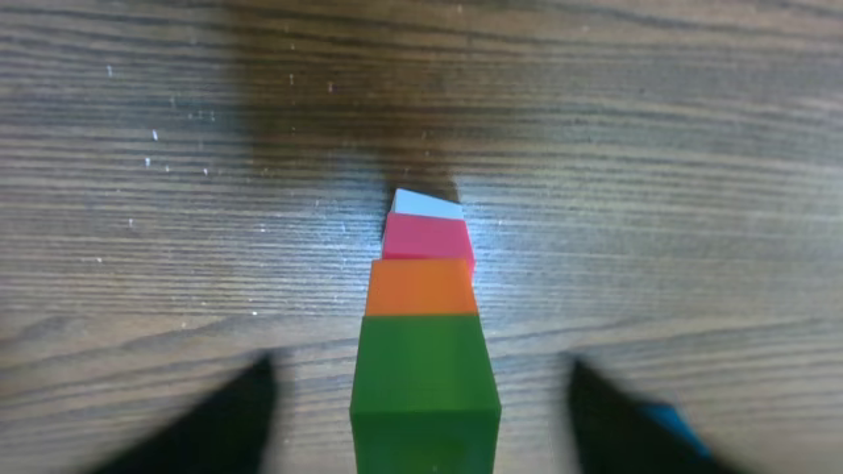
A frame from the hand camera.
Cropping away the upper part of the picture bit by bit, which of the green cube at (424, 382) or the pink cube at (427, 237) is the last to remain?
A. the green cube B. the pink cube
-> A. the green cube
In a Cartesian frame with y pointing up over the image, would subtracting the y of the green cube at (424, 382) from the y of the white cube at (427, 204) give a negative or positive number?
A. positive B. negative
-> A. positive
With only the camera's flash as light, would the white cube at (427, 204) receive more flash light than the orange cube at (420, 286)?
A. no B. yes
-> A. no
